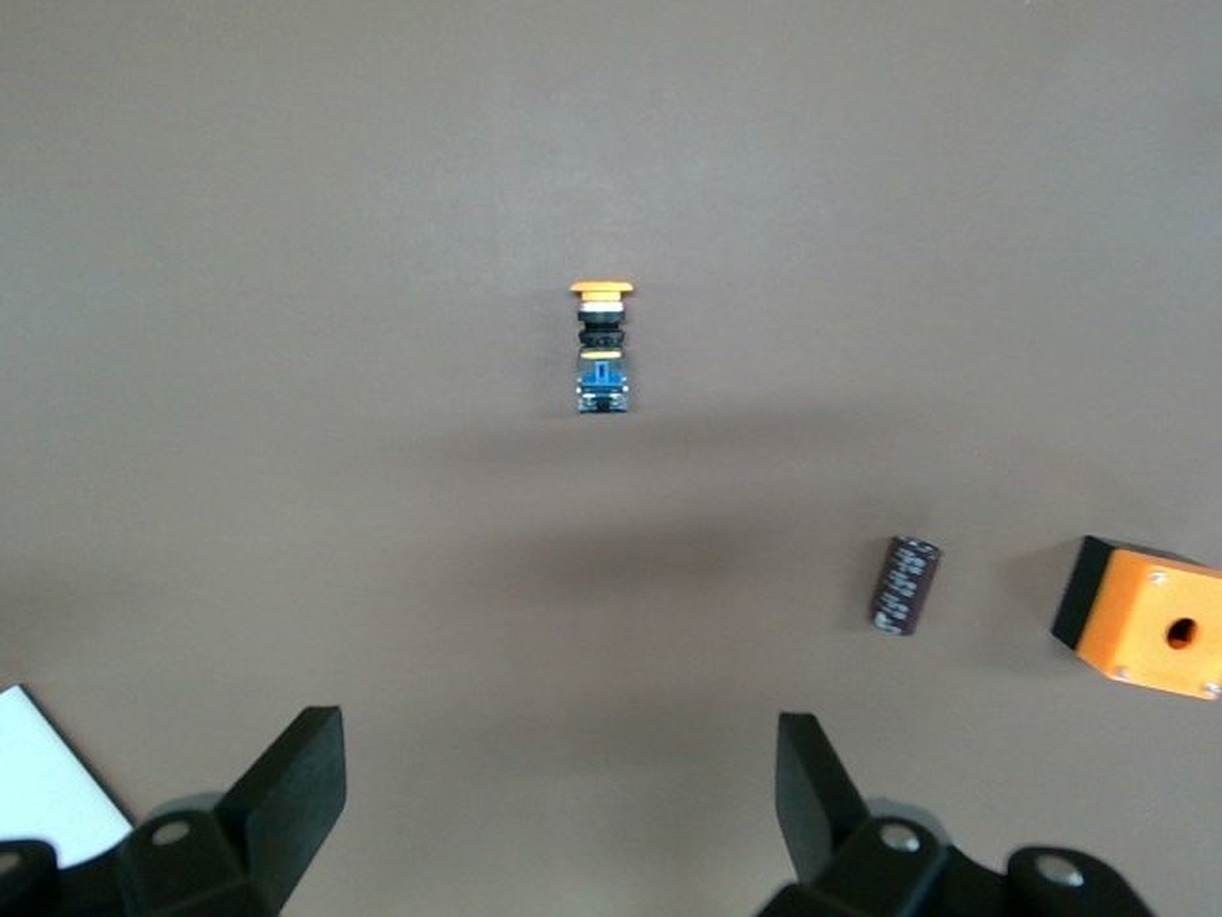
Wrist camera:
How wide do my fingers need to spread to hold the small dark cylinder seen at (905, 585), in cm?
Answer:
3.1 cm
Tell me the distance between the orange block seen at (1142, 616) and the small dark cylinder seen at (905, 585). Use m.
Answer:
0.139 m
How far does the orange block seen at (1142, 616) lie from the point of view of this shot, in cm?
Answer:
45.4 cm
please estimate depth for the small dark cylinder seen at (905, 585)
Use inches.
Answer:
19.4 in
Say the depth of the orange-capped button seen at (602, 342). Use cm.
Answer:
45.1 cm
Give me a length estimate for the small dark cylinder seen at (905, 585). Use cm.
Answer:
6.6 cm
